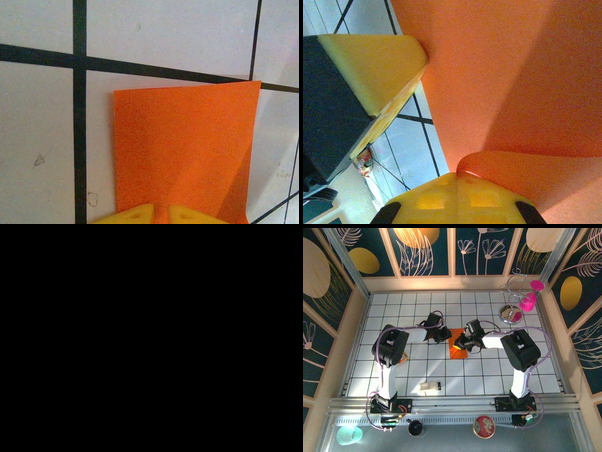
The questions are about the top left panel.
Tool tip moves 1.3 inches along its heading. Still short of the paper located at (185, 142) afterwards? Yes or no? no
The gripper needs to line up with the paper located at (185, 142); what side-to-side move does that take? 0.5 inches right
